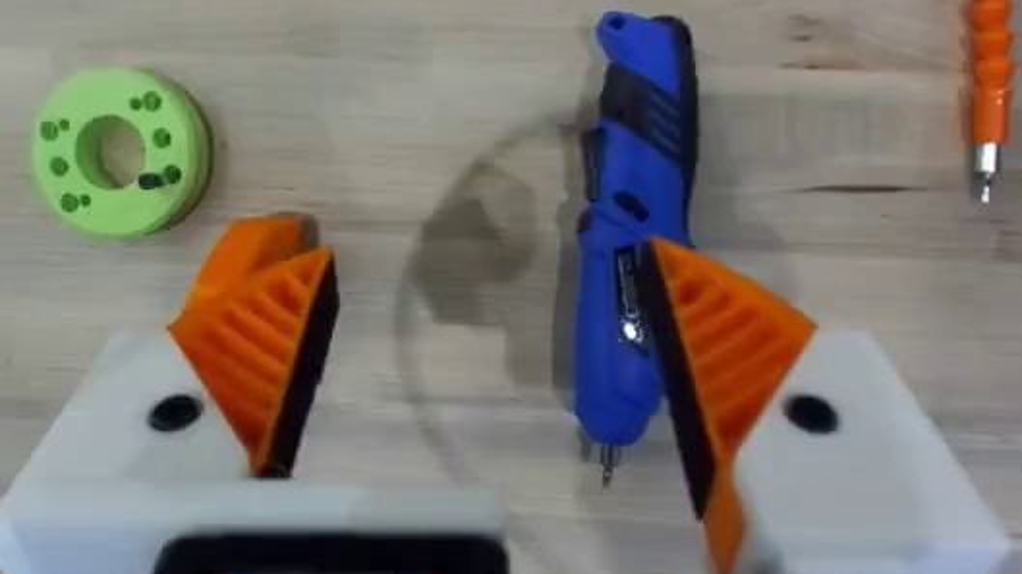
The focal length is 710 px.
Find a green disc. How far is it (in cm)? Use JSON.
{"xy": [109, 99], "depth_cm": 36.2}
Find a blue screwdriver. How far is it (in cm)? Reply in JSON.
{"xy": [642, 142], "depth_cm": 32.6}
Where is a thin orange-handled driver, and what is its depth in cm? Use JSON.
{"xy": [990, 55], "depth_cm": 33.9}
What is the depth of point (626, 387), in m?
0.326
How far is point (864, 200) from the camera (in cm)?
35.7
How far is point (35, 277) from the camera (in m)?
0.392
